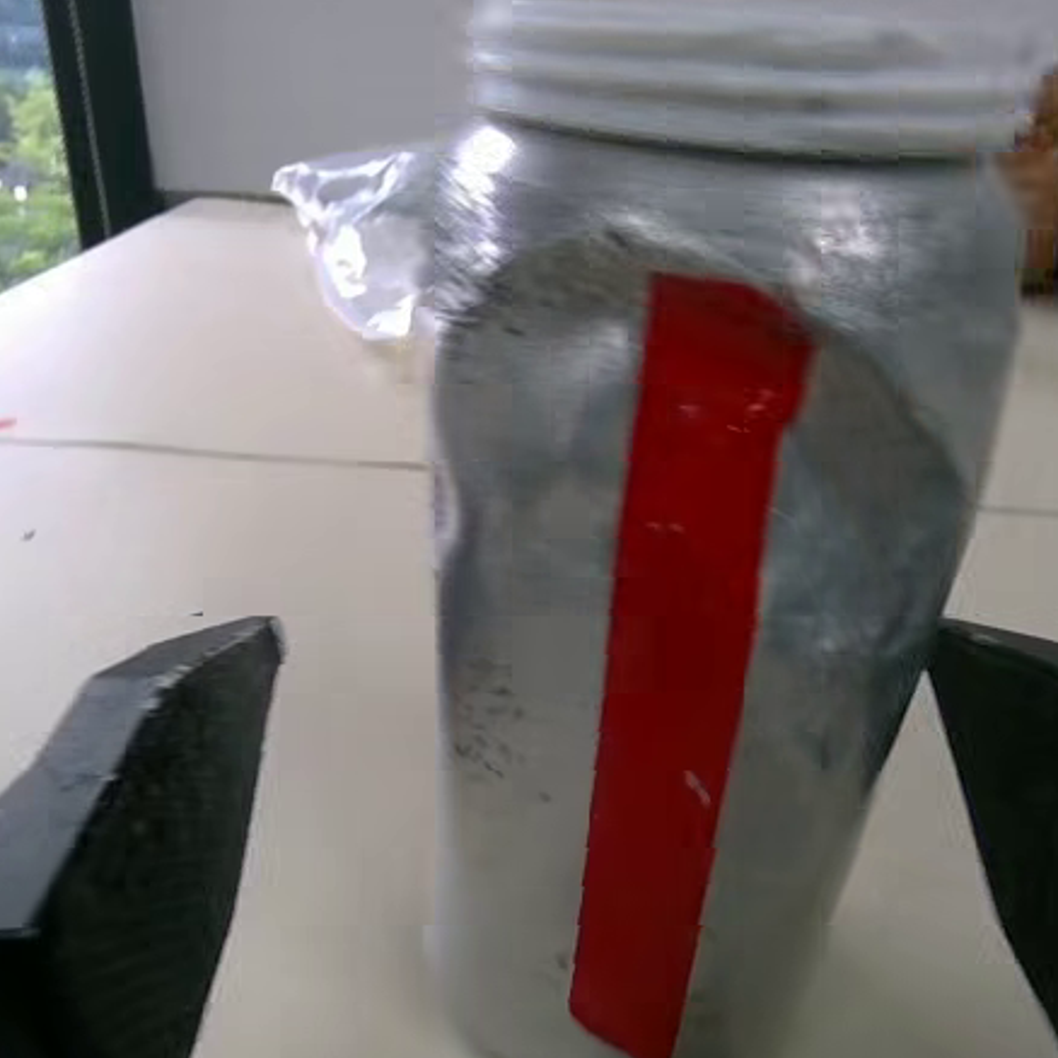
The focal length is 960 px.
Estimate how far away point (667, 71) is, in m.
0.07
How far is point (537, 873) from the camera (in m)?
0.09
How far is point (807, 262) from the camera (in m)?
0.06
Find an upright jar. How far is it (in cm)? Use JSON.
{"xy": [721, 551], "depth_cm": 7.1}
